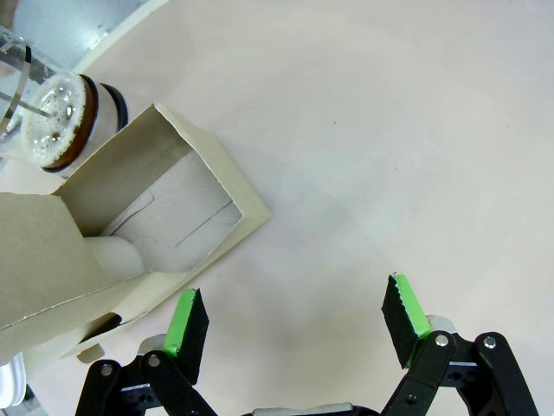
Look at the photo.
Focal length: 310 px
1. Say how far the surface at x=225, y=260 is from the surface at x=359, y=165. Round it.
Roughly 13 cm.
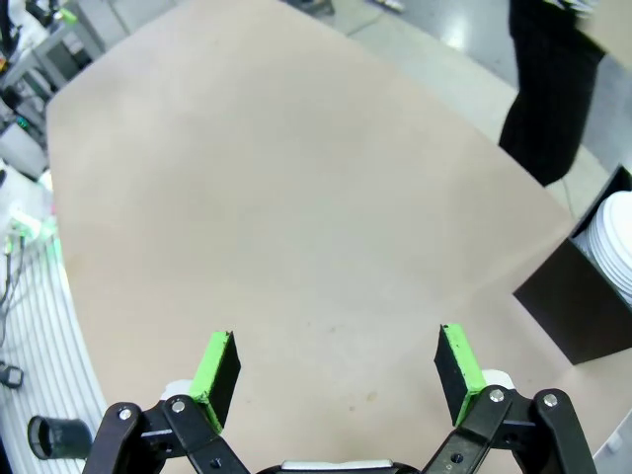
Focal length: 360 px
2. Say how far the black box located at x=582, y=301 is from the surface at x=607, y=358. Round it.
Roughly 14 cm.
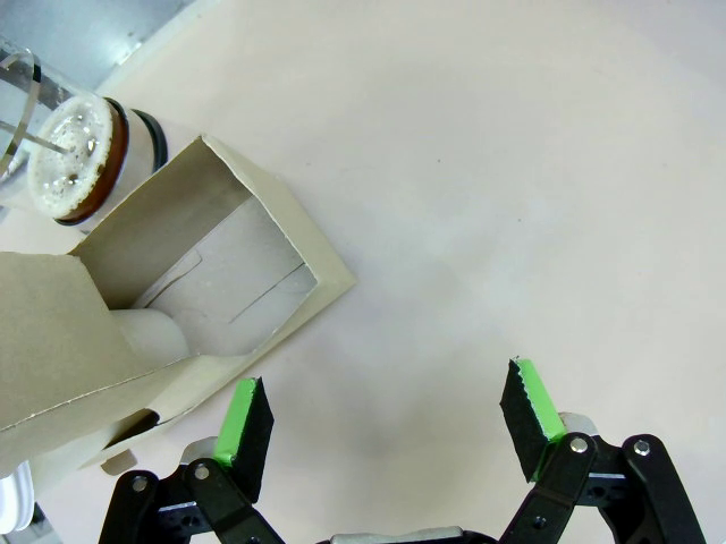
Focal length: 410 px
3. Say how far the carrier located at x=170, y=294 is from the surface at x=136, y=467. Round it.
Roughly 14 cm.
